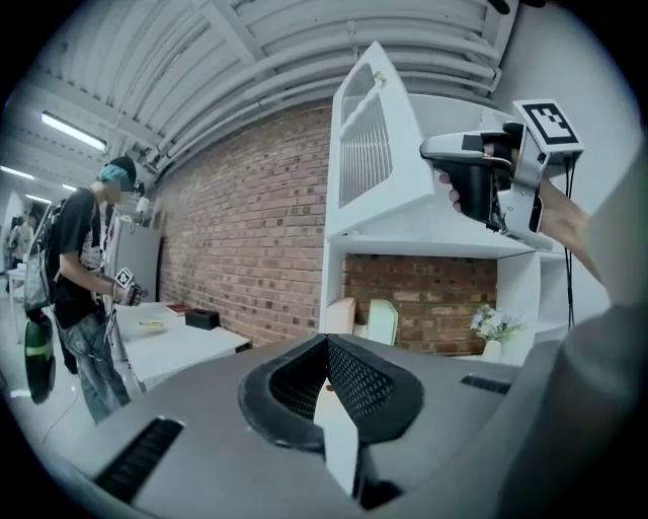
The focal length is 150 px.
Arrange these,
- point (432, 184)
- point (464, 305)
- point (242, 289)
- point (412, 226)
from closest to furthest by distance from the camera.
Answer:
point (432, 184)
point (412, 226)
point (464, 305)
point (242, 289)

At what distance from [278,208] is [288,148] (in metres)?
0.458

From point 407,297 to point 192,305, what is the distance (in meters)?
1.545

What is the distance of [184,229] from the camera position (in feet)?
3.807

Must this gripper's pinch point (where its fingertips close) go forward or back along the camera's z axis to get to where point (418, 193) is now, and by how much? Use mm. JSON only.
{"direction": "forward", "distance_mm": 60}

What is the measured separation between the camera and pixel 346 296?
695 mm

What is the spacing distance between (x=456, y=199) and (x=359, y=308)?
599mm

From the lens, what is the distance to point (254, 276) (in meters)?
0.855

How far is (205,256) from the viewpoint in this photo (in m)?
1.012

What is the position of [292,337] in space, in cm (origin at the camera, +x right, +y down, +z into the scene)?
(-18.2, 42.0, 75.4)

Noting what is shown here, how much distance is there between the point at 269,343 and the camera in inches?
30.95

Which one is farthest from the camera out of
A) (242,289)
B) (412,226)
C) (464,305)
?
(242,289)

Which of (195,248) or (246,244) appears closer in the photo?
(246,244)

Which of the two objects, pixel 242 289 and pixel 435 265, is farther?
pixel 242 289

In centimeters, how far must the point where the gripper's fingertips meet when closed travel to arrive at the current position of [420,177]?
20.2

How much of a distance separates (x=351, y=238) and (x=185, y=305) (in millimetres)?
1543

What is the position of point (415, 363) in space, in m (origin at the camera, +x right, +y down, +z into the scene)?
(0.046, 0.054, 0.063)

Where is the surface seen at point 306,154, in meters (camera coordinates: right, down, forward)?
(-0.125, -0.652, 0.850)

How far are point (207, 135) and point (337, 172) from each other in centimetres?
192.8

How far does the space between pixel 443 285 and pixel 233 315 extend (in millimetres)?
1195

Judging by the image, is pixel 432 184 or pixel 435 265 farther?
pixel 435 265

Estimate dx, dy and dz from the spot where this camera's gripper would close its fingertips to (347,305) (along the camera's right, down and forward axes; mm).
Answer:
(57, 90, 339)

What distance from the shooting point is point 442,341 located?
0.550 m

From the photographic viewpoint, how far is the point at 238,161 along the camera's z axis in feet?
3.388

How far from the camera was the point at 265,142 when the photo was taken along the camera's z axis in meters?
0.974

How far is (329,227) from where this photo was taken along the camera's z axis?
40.7 cm

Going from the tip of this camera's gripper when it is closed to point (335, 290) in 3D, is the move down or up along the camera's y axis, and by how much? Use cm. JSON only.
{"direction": "down", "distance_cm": 5.7}
